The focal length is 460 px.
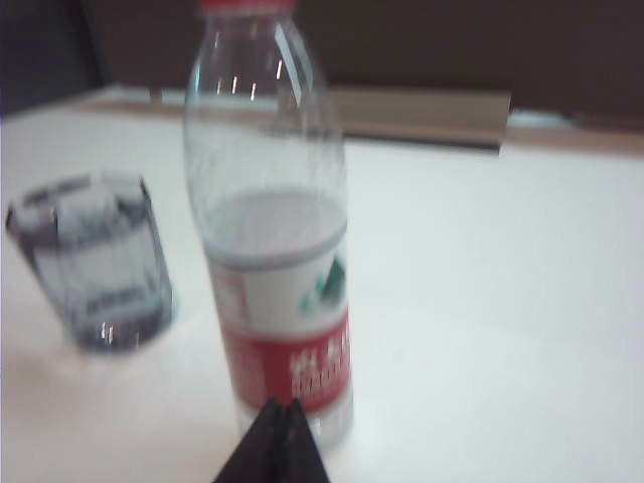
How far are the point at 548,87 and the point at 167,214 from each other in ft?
1.735

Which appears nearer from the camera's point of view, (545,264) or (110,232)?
(110,232)

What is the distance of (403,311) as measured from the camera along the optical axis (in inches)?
12.96

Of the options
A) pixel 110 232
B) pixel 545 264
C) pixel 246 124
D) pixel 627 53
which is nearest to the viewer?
pixel 246 124

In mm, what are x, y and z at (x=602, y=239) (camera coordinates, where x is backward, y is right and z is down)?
(-405, 242, 0)

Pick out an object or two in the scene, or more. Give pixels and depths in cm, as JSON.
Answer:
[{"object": "bottle", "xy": [273, 222], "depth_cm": 15.9}]

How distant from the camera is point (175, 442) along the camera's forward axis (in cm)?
24.4

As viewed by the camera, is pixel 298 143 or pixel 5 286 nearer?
pixel 298 143

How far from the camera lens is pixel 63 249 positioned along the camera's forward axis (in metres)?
0.251

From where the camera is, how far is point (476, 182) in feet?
1.723

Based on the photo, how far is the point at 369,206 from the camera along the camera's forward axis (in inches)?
18.98

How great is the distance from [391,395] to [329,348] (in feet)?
0.289

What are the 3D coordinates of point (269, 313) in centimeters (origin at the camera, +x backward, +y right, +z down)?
(-17.6, -2.3, 2.8)

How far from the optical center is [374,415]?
0.253 m

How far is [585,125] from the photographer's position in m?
0.658

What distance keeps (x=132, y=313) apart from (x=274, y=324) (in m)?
0.155

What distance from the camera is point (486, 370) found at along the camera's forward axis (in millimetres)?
278

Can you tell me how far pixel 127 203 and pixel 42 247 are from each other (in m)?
0.057
